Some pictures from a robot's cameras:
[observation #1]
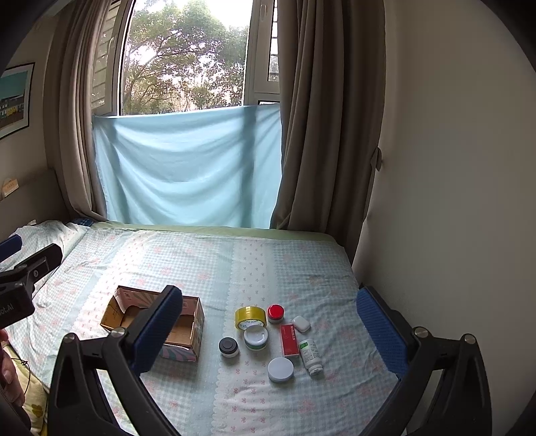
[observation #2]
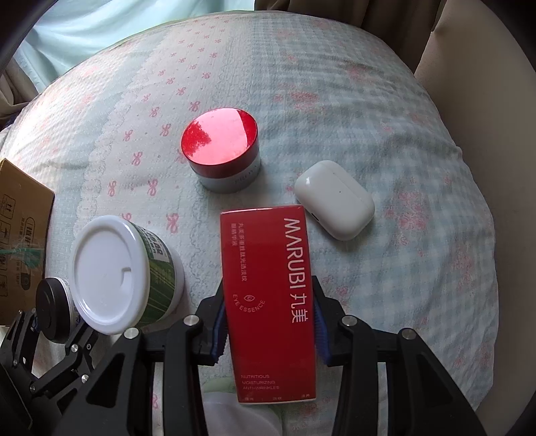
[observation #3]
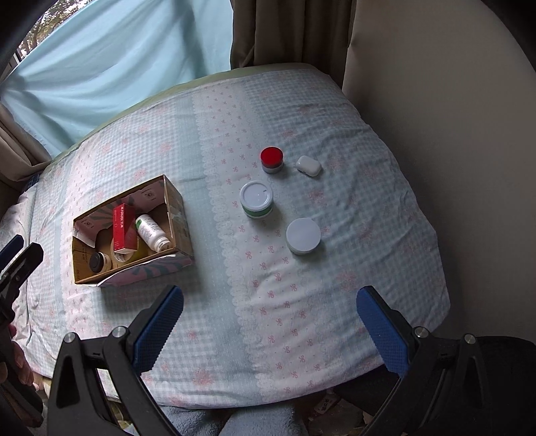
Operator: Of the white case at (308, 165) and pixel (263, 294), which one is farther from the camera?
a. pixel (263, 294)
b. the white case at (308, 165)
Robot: b.
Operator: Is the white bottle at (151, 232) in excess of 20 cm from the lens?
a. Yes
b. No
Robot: a.
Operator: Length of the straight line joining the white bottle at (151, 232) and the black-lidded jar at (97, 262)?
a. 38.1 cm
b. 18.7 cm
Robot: b.
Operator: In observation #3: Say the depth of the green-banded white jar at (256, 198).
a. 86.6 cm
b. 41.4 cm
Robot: b.
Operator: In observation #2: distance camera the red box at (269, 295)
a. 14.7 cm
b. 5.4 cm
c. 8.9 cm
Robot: c.
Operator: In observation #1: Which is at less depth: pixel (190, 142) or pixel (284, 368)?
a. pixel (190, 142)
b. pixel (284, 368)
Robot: b.
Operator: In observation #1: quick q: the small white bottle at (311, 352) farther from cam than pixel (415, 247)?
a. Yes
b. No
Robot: b.
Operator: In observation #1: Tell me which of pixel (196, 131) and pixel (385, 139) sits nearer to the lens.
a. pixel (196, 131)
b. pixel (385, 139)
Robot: b.
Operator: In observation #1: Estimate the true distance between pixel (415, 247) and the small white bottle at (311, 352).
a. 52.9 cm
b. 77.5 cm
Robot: a.
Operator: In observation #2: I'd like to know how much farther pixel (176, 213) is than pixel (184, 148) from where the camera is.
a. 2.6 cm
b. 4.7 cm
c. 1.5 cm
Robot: a.
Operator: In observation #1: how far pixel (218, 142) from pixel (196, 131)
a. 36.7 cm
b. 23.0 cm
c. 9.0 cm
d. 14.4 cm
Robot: d.
